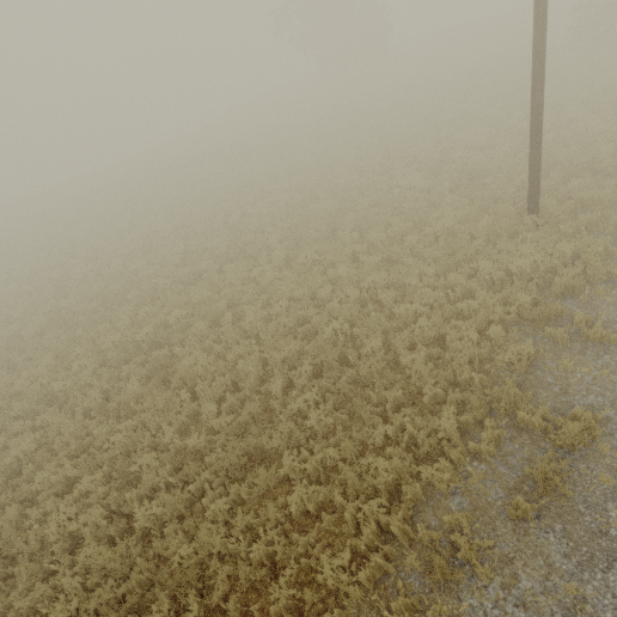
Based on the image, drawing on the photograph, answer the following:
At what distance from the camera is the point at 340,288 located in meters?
10.6

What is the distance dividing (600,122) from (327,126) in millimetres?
16236

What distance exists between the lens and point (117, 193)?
95.9 ft

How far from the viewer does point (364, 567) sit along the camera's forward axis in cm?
538

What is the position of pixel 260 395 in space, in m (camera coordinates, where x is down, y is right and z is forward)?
(1.97, -1.11, 8.67)

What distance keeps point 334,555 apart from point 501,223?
915cm

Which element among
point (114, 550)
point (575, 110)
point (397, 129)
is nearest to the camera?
point (114, 550)

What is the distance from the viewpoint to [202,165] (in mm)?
26978

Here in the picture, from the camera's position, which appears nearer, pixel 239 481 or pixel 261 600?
pixel 261 600

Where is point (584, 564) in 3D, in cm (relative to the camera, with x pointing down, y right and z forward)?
(309, 331, 461)

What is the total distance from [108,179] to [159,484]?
34916 mm

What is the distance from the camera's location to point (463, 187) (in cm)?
1379

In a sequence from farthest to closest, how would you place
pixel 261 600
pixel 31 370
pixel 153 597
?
pixel 31 370 → pixel 153 597 → pixel 261 600

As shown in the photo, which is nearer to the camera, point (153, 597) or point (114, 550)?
point (153, 597)

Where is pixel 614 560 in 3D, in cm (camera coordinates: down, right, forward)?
(300, 364, 457)

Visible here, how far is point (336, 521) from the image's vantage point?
600cm

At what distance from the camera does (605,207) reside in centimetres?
1029

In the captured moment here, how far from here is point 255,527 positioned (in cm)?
629

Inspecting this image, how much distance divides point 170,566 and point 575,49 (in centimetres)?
3133

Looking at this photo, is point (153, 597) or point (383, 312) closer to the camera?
point (153, 597)

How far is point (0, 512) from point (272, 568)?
6.23m

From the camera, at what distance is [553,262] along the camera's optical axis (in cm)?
875
